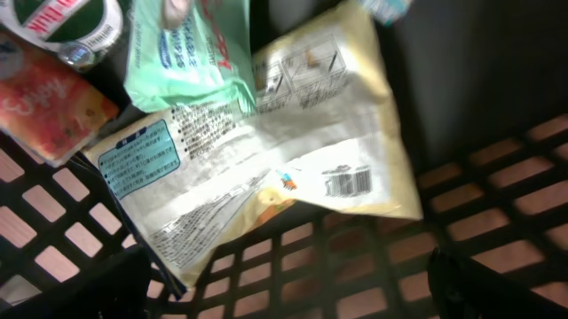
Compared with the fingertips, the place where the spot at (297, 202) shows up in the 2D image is higher.
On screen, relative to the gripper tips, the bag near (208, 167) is higher.
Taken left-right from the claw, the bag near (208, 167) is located 1.8 in left.
